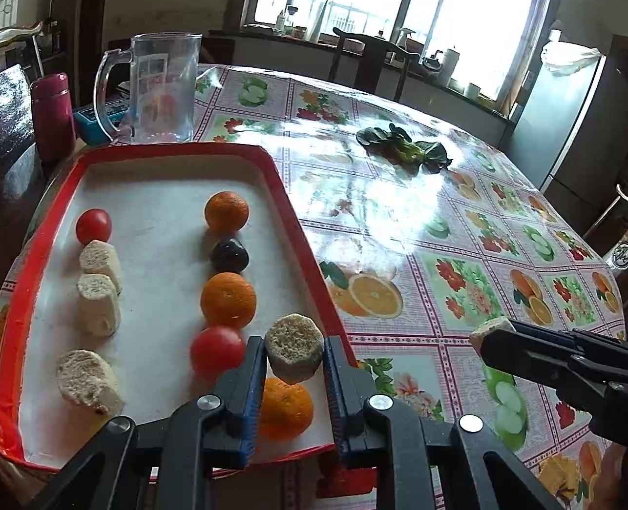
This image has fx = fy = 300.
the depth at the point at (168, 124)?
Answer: About 29.7 cm from the camera.
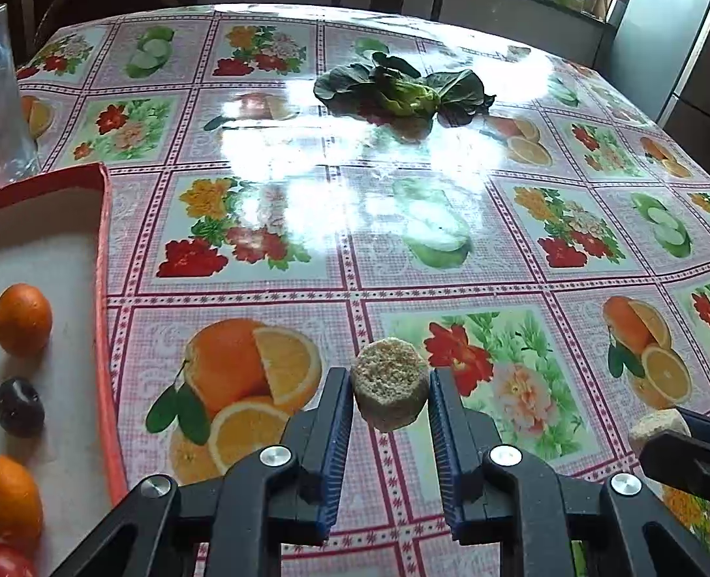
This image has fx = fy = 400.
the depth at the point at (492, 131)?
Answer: About 36.1 cm from the camera.
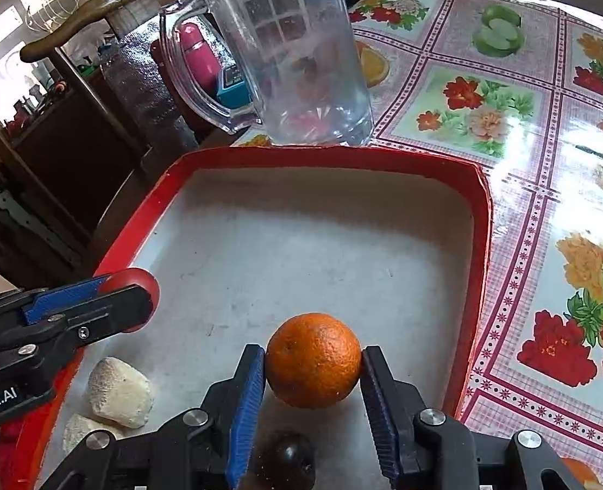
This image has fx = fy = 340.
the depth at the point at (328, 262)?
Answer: About 17.1 cm from the camera.
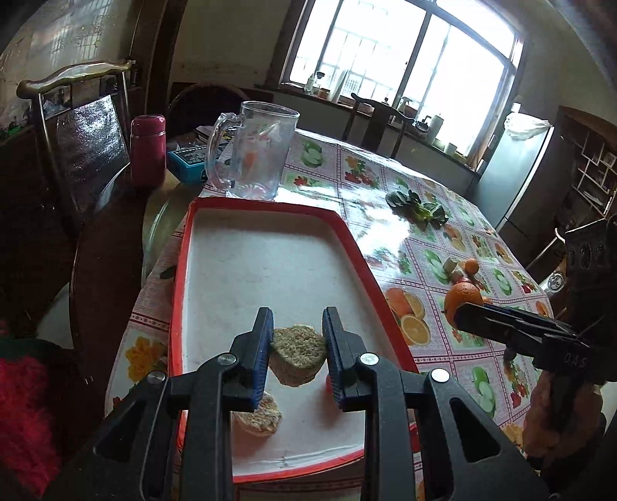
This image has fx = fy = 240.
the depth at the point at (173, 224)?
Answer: About 28.6 cm from the camera.
